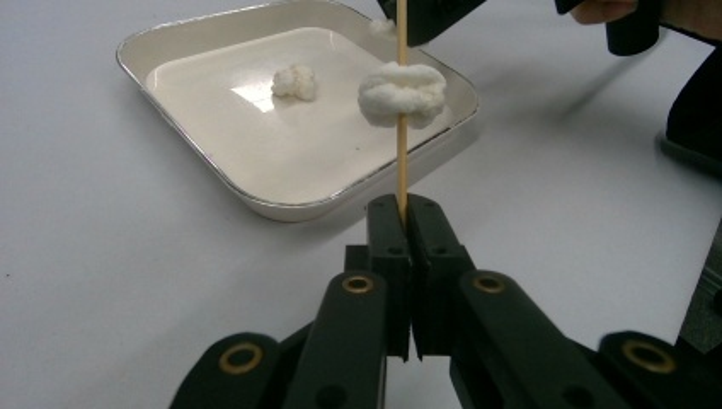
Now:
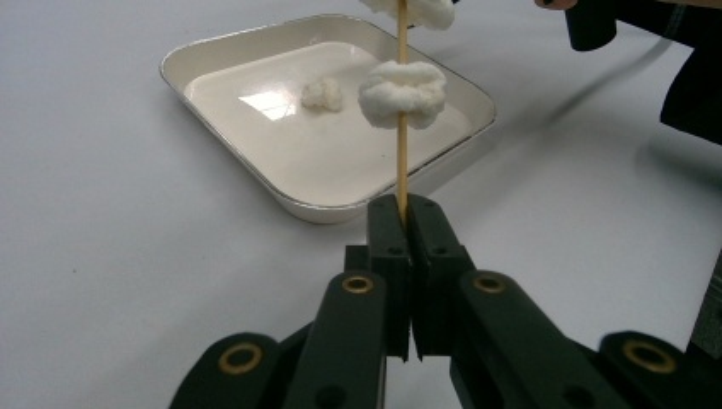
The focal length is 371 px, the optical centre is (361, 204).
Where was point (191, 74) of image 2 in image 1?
[154, 61]
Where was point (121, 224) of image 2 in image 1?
[66, 224]
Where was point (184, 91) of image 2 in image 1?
[146, 79]
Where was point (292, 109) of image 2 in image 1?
[261, 99]
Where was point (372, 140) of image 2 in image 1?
[346, 131]
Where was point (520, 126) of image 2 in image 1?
[505, 117]
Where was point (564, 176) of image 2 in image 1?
[550, 169]
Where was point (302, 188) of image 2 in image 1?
[268, 183]
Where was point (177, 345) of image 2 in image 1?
[119, 358]
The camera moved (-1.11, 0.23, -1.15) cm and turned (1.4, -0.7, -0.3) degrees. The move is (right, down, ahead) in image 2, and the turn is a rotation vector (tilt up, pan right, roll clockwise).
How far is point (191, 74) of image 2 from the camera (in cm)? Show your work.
Same point in image 1: (154, 61)
Lens distortion: small
Without the rotation = (154, 61) rotated by (-1.4, 0.7, 0.3) degrees = (162, 71)
Disparity in x = 162 − 191 = -29 px
Pixels from centre = 162 − 361 = -199 px
Depth = (focal length × move right − pixels from centre × move ahead) / disparity = (371 × (-1.11) − (-199) × (-1.15)) / (-29) = (-411.81 − 228.85) / (-29) = -640.66 / (-29) = 22.1 cm
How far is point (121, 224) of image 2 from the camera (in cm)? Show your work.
Same point in image 1: (66, 224)
Lens distortion: small
Without the rotation = (66, 224) rotated by (-1.4, 0.7, 0.3) degrees = (73, 231)
Disparity in x = 73 − 121 = -48 px
Pixels from centre = 73 − 361 = -288 px
Depth = (focal length × move right − pixels from centre × move ahead) / disparity = (371 × (-1.11) − (-288) × (-1.15)) / (-48) = (-411.81 − 331.2) / (-48) = -743.01 / (-48) = 15.5 cm
